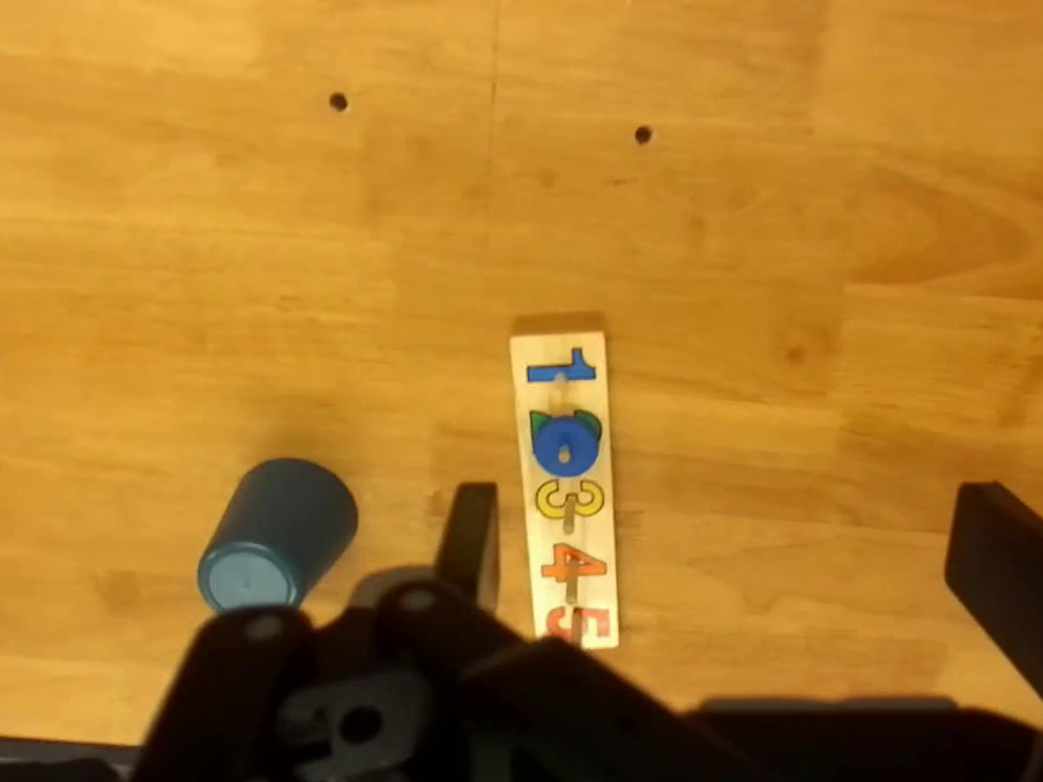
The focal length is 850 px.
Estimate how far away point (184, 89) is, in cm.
44.6
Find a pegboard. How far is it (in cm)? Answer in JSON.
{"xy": [587, 531], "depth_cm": 53.1}
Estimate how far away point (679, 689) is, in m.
0.582
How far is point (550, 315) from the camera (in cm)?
48.7
